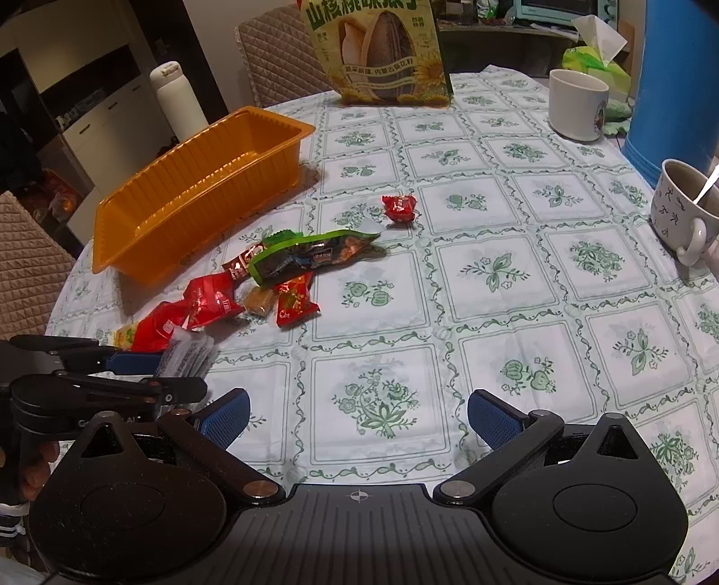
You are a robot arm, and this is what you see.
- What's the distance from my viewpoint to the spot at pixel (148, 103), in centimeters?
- 207.5 cm
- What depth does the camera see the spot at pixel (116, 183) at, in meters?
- 1.838 m
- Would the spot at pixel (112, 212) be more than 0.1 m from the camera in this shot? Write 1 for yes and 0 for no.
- 1
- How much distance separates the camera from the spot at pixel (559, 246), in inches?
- 9.6 in
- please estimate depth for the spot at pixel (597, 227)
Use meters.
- 0.247 m
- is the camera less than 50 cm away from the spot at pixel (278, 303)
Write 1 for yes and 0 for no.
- 1
